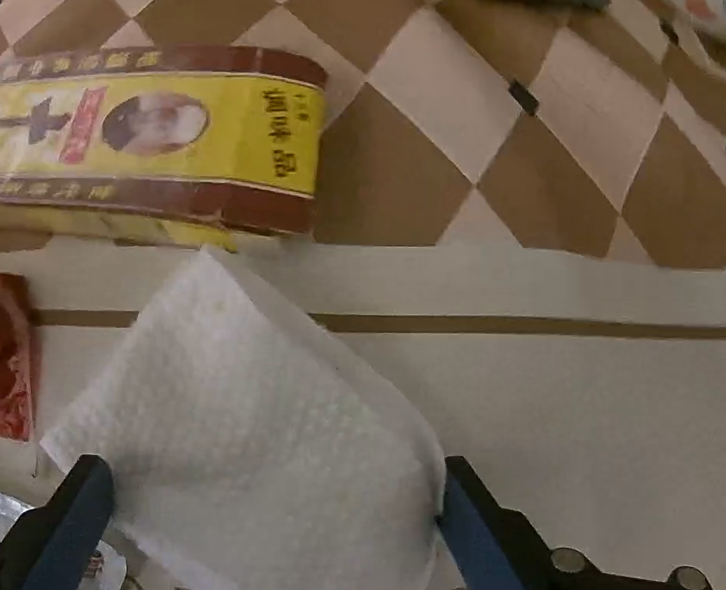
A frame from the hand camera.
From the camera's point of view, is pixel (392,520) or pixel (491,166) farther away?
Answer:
pixel (491,166)
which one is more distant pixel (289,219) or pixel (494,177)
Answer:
pixel (494,177)
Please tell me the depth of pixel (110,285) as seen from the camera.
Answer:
roughly 12.3 centimeters
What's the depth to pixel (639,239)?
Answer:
roughly 14.6 centimeters
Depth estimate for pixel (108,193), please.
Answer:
roughly 11.2 centimeters
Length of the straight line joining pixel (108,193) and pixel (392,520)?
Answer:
roughly 11.0 centimeters
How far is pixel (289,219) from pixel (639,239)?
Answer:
roughly 11.8 centimeters
